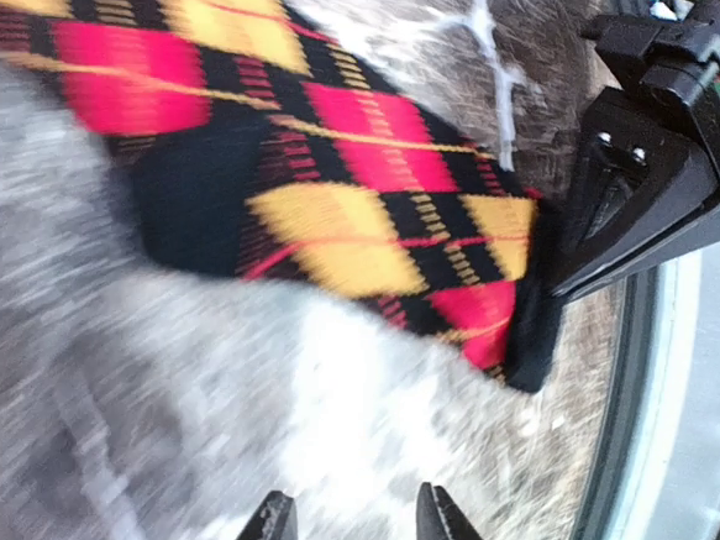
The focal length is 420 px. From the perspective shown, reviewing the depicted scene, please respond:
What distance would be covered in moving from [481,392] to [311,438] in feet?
0.230

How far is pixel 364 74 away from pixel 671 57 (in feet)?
0.339

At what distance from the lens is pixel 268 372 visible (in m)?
0.121

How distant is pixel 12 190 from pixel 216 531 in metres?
0.121

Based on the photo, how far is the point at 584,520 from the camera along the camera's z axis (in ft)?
0.673

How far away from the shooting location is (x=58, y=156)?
0.093 meters

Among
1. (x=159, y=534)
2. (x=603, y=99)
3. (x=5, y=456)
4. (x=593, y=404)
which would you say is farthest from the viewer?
(x=593, y=404)

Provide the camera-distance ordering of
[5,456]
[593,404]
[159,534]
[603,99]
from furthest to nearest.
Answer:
[593,404], [603,99], [159,534], [5,456]

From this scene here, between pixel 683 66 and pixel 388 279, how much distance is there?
0.119 m

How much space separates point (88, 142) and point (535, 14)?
200 mm

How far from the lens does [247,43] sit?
0.374 feet

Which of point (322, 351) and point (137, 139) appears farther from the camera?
point (322, 351)

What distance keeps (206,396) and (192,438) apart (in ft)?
0.047

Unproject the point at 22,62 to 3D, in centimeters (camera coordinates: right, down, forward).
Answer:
(-9.7, -6.1, 8.5)

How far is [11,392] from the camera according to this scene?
0.288ft

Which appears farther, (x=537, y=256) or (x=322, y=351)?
(x=537, y=256)

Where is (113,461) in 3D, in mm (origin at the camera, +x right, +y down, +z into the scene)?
(-72, 56, 101)

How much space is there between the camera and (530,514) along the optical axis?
178 millimetres

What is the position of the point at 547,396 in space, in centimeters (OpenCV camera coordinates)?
(8.7, 5.7, 17.6)

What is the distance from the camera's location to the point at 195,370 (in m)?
0.112

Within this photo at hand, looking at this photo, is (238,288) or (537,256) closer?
(238,288)

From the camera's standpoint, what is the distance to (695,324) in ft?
0.824

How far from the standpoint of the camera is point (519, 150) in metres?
0.164
